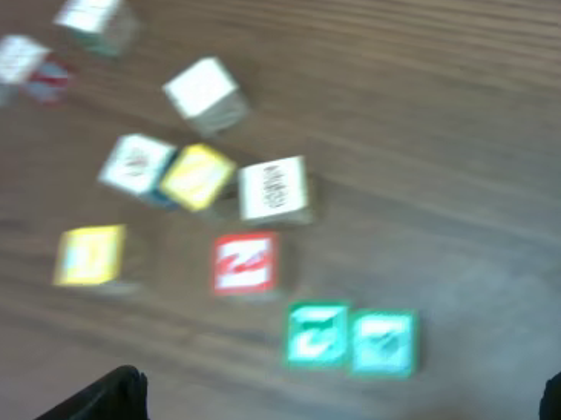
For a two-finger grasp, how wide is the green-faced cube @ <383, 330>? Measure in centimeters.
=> 3.0 centimeters or so.
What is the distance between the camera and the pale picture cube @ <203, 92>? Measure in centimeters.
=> 28.6 centimeters from the camera.
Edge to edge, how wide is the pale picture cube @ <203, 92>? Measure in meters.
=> Looks like 0.035 meters.
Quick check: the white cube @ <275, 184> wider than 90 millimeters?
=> No.
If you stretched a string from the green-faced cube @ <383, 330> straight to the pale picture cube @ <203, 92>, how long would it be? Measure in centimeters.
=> ~16.9 centimeters
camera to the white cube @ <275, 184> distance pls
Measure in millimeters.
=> Somewhere near 260 millimeters.
